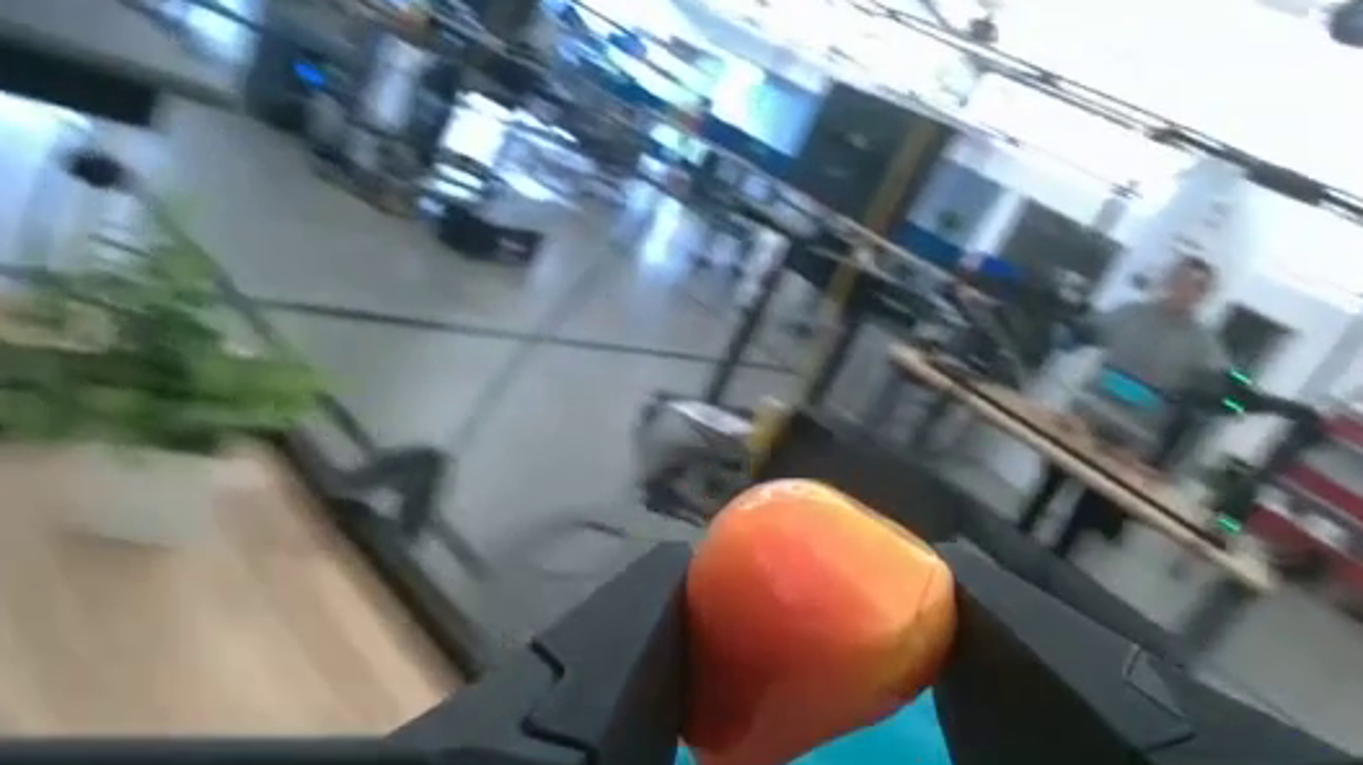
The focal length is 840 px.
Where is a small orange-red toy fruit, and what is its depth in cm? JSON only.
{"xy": [810, 616], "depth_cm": 8.2}
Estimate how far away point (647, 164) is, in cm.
484.9
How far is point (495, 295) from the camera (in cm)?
409.9
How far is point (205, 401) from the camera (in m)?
0.412
